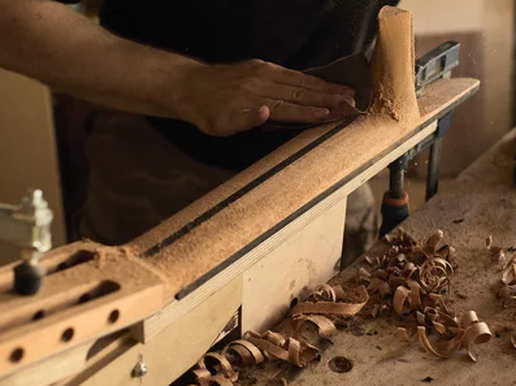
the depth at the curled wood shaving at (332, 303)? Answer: About 102.1 cm
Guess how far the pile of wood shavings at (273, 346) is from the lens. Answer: About 97.7 cm
